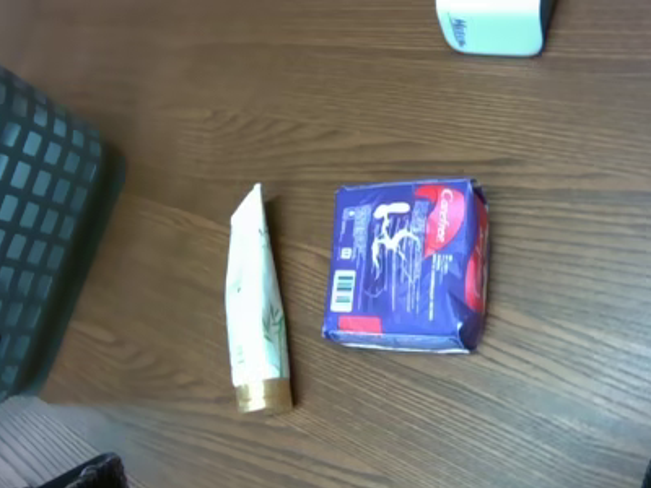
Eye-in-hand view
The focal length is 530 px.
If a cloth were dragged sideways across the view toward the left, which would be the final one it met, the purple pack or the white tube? The white tube
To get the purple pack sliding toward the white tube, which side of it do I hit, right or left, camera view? Right
